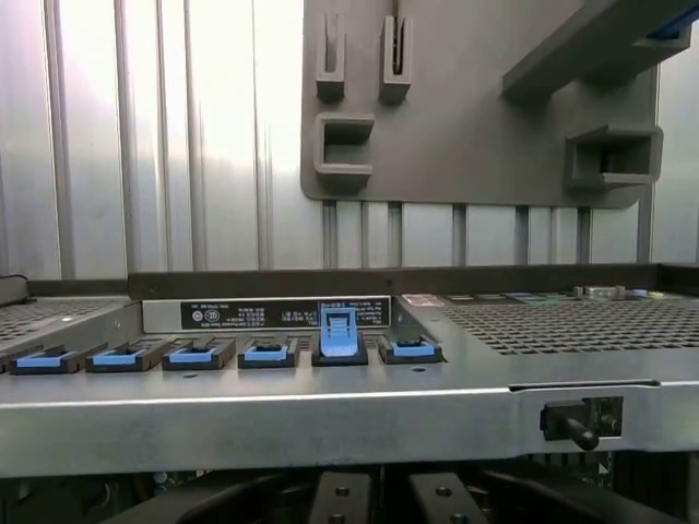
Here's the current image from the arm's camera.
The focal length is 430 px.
Compute the depth of the spot at (296, 504) in camera coordinates. Measure in centimetres. 9.7 cm
depth from camera for the spot at (647, 76)
Measure in centimetres. 26.3 cm
Can you tell how far the spot at (697, 229) is from the camera? Measure in centimetres. 27.2 cm
What is the depth separation between the spot at (471, 431) and the spot at (328, 25), the farther of the two? Measure in centimetres. 13.6 cm
Of the spot at (75, 377) and the spot at (666, 165), is the latter farther from the camera? Write 1 for yes and 0 for no. 1
